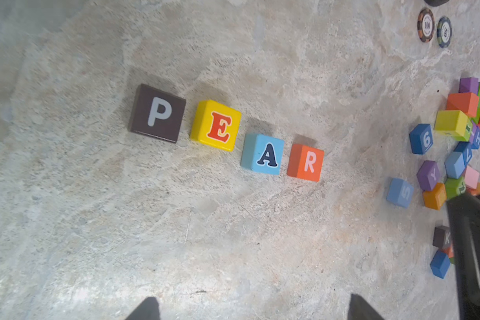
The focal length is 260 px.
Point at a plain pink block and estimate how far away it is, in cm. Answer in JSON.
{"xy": [472, 174], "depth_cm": 45.8}
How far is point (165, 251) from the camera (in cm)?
19.3
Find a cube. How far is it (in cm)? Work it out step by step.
Pixel: (420, 135)
Opposite edges: (418, 124), (423, 153)
Span in the image = √((423 - 418)² + (153 - 124)²) = 29 px
True span ≈ 3.8 cm
Distance from the camera = focal length · true span / span in the image = 260 · 3.8 / 29 = 34.1 cm
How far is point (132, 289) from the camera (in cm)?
18.3
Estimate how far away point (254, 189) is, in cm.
23.2
